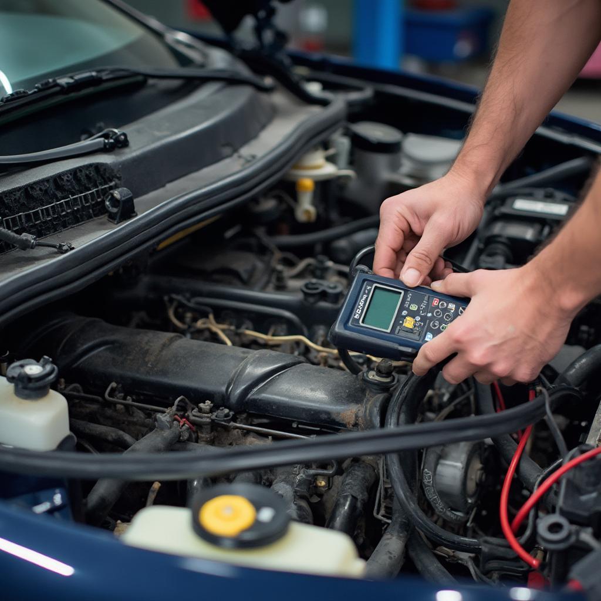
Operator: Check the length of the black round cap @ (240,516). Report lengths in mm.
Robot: 86 mm.
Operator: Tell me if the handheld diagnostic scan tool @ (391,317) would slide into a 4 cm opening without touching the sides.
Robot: Nope.
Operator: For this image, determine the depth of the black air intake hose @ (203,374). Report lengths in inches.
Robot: 53.1 in.
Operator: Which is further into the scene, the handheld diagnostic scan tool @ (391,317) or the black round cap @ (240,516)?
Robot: The handheld diagnostic scan tool.
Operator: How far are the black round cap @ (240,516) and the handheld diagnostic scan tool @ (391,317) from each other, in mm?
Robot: 369 mm.
